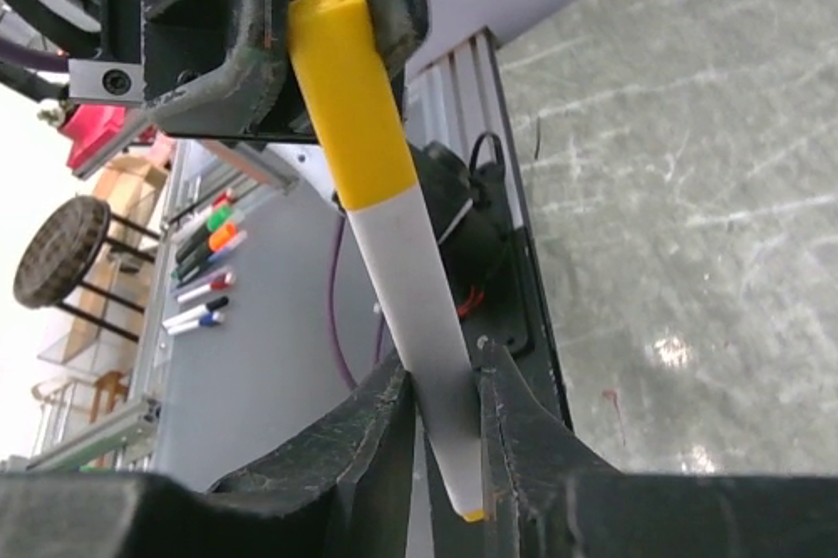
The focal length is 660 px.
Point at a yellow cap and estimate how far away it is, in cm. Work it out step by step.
Location: (342, 76)
Opposite edges: (308, 109), (389, 85)
Size in the image = √((389 - 308)² + (109 - 85)²) = 84 px
Physical size ≈ 1.2 cm
Depth = focal length · physical size / size in the image = 660 · 1.2 / 84 = 9.4 cm
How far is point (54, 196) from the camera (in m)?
2.30
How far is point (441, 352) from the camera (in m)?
0.12
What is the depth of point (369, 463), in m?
0.08
